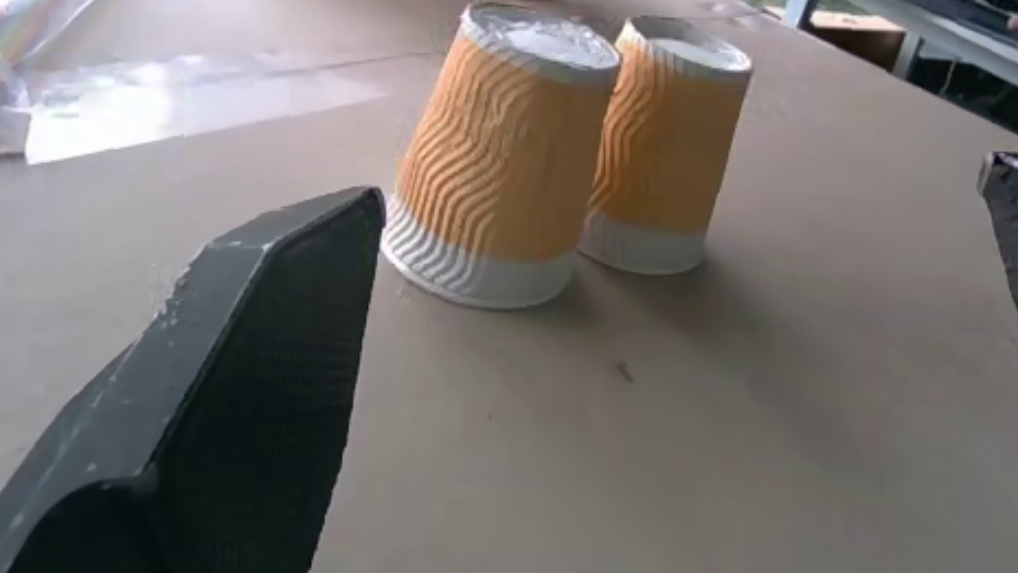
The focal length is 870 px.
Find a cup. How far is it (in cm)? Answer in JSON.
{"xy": [490, 200], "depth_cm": 27.3}
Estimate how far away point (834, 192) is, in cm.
47.8
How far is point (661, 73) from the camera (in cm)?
31.3
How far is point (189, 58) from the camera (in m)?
0.37
